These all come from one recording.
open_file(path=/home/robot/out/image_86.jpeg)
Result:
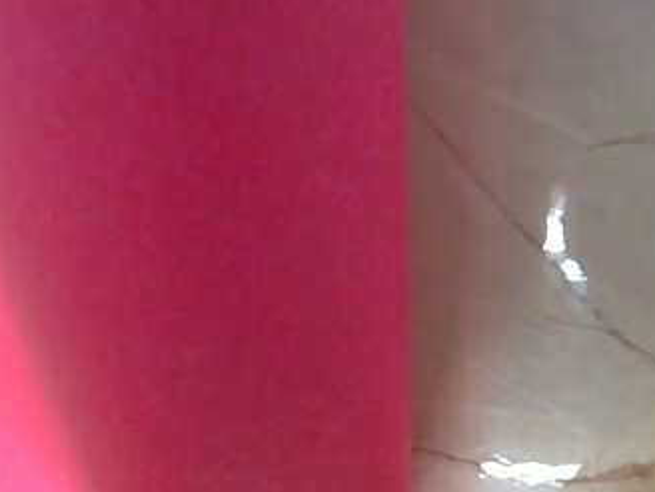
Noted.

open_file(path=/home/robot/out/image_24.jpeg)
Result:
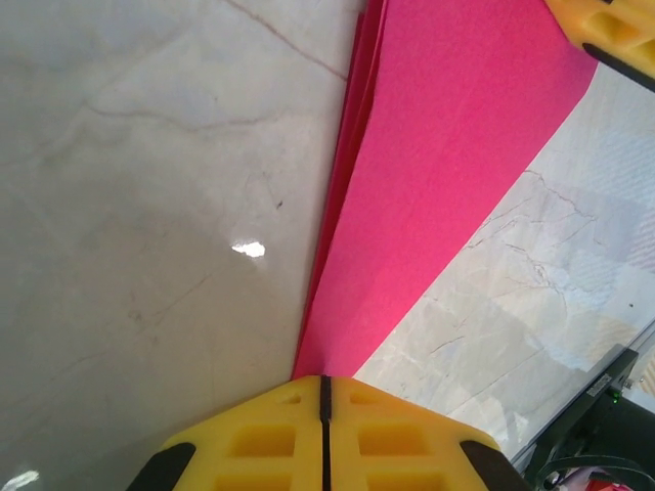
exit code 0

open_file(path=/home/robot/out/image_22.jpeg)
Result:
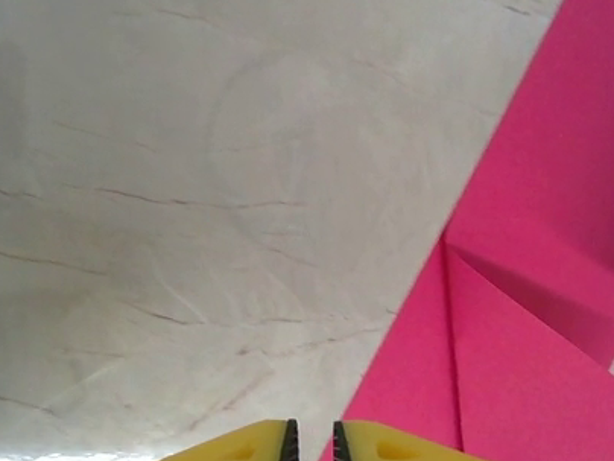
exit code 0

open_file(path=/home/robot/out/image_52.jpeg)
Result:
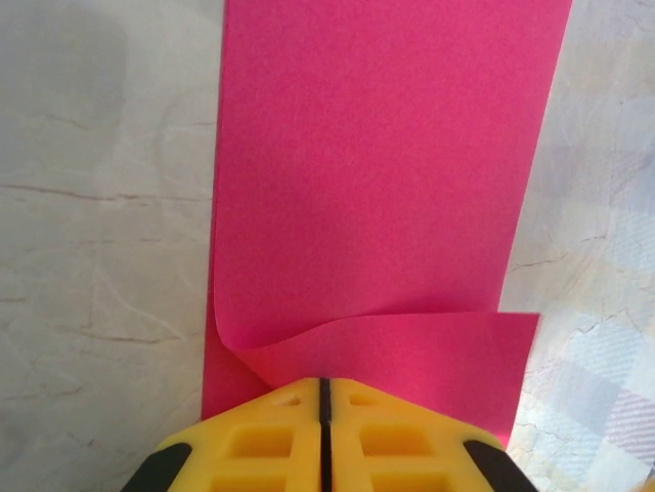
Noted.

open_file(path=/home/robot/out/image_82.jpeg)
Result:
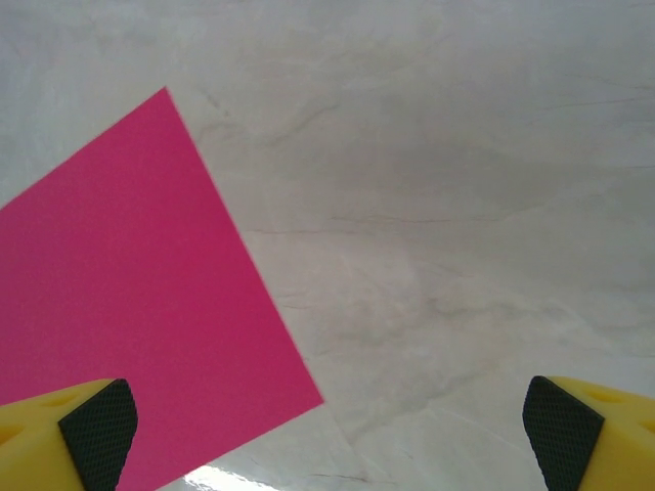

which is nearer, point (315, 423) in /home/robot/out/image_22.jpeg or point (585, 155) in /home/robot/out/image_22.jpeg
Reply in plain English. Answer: Looking at point (315, 423) in /home/robot/out/image_22.jpeg and point (585, 155) in /home/robot/out/image_22.jpeg, what sits nearer the lens is point (315, 423) in /home/robot/out/image_22.jpeg.
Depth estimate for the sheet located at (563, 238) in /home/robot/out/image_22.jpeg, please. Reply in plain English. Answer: The distance between the camera and the sheet located at (563, 238) in /home/robot/out/image_22.jpeg comes out to 180 mm.
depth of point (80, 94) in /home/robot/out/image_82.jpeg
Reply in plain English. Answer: The scene depth at point (80, 94) in /home/robot/out/image_82.jpeg is 240 mm.
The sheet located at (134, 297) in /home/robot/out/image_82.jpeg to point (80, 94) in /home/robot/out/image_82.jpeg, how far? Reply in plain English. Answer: The segment joining the sheet located at (134, 297) in /home/robot/out/image_82.jpeg and point (80, 94) in /home/robot/out/image_82.jpeg has a length of 129 mm.
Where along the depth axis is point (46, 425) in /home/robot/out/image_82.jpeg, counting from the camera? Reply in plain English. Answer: The z-distance from the camera to point (46, 425) in /home/robot/out/image_82.jpeg is 68 mm.
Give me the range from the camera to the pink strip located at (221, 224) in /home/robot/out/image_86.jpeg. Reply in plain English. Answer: From the lens, the pink strip located at (221, 224) in /home/robot/out/image_86.jpeg is about 56 mm away.
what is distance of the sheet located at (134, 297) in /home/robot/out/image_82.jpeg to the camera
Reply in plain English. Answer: From where the picture was taken, the sheet located at (134, 297) in /home/robot/out/image_82.jpeg is about 217 mm away.
